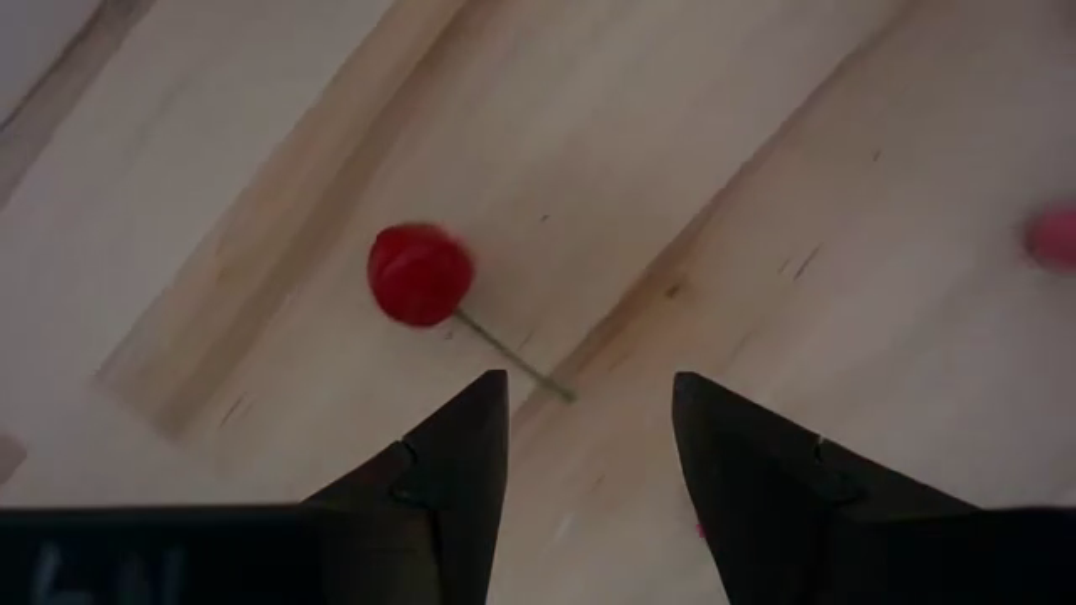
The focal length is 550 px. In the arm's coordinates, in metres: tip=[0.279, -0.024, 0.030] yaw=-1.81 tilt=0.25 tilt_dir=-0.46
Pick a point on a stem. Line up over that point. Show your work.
Stem: pixel (513, 355)
Going straight down, the gripper lands at: (570, 361)
Gap right in the image ≈ -0.016 m
Gap up in the image ≈ 0.002 m
Image right, in the arm's axes = (cos(yaw), sin(yaw)) = (cos(-1.81), sin(-1.81)) = (-0.237, -0.972)
Image up, in the arm's axes = (-sin(yaw), cos(yaw)) = (0.972, -0.237)
Move = gap right * image right + gap up * image up = -0.016 * (-0.237, -0.972) + 0.002 * (0.972, -0.237) = (0.006, 0.015) m
Target = tip + move = (0.279, -0.024) + (0.006, 0.015) = (0.285, -0.009) m
Length of the move = sqrt(0.006^2 + 0.015^2) = 0.016 m
Lined up to begin with (within 0.02 m)? 0.016 < 0.02, so yes
